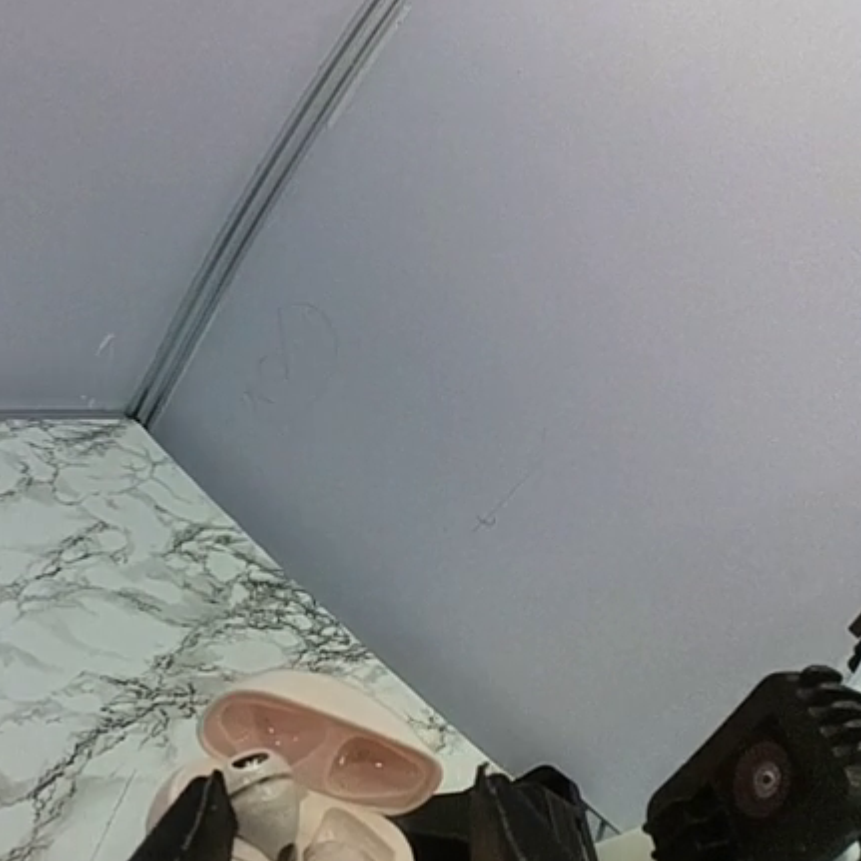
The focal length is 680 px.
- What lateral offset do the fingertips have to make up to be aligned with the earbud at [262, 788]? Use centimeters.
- left 1.5 centimetres
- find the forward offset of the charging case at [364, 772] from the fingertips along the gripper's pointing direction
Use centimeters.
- 1.8 centimetres
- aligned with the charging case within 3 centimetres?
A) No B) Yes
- B
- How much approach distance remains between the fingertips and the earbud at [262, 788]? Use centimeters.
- 0.8 centimetres
